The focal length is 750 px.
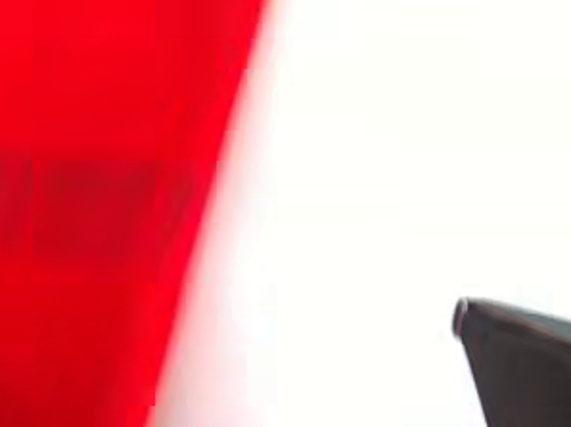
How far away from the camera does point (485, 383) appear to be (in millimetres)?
102

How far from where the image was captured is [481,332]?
4.07 inches

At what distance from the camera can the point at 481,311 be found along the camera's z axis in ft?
0.341

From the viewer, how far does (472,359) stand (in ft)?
0.349
